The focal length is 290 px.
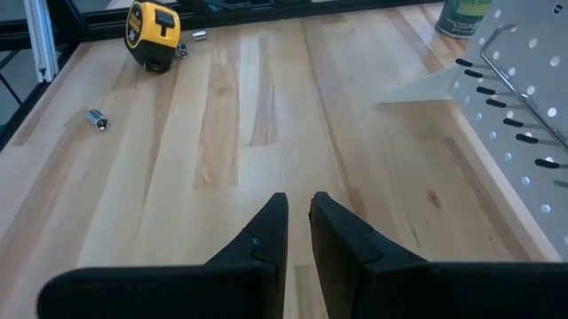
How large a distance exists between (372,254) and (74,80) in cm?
48.9

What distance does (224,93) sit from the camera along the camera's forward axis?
0.365 metres

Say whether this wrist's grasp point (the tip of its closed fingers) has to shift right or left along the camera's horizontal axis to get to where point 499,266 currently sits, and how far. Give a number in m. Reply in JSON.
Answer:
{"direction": "right", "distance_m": 0.018}

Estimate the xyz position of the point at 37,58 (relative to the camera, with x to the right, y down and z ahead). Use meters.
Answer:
(-0.354, -0.145, 0.414)

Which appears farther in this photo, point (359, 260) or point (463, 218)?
point (463, 218)

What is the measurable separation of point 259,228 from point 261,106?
0.281m

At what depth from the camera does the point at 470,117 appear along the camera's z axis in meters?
0.288

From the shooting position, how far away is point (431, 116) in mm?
314

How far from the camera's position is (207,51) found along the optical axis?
43.4cm

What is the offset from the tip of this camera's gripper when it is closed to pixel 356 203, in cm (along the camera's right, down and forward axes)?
(5.4, 2.1, 14.4)

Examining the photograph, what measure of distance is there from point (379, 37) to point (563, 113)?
274 millimetres

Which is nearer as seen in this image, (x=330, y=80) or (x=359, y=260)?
(x=359, y=260)

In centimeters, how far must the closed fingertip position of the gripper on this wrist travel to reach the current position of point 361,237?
3.9

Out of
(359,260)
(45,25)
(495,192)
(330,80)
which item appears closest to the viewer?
(359,260)

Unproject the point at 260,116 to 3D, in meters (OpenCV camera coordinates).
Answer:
(-0.025, -0.048, 0.334)

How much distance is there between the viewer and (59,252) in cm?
24.1

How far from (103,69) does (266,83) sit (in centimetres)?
25.1

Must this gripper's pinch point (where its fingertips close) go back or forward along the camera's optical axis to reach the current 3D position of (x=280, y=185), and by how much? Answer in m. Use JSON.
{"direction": "forward", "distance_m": 0.161}

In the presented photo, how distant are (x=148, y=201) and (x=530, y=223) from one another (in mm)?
326

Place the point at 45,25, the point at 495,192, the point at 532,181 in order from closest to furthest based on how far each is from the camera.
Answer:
the point at 532,181, the point at 495,192, the point at 45,25

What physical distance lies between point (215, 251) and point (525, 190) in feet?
0.831

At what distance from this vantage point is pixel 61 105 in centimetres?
37.5

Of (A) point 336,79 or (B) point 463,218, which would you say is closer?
(B) point 463,218

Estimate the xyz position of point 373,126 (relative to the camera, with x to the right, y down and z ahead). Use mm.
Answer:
(98, -34, 311)

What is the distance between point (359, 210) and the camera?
0.248 meters

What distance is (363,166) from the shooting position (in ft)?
0.912

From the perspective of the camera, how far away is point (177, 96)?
36.9cm
